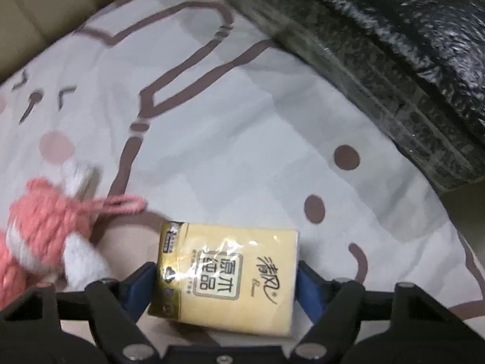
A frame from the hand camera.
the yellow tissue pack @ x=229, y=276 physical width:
6.3cm.
